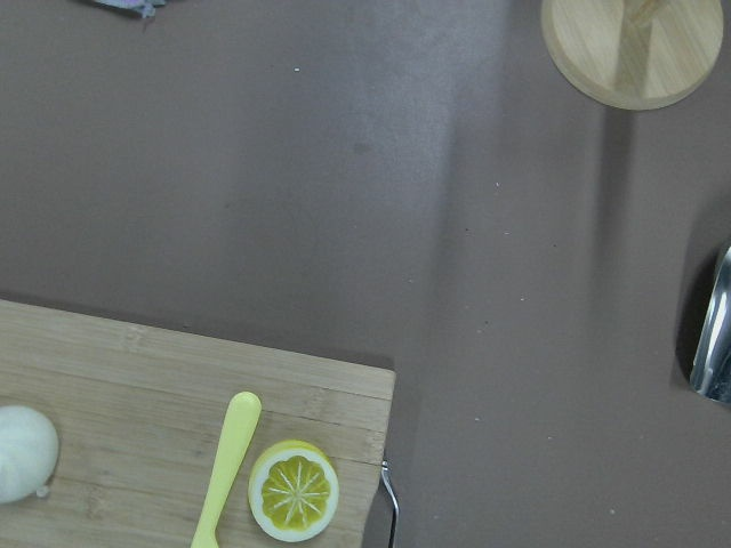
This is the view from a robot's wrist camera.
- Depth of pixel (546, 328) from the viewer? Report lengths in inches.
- 15.7 inches
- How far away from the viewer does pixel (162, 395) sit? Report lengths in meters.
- 0.365 meters
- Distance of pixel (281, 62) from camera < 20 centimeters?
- Nope
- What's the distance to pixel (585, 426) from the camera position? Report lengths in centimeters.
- 39.1 centimeters
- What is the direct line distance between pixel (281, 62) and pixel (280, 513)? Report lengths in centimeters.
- 33.3 centimeters
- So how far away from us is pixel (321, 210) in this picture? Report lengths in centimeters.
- 40.5 centimeters
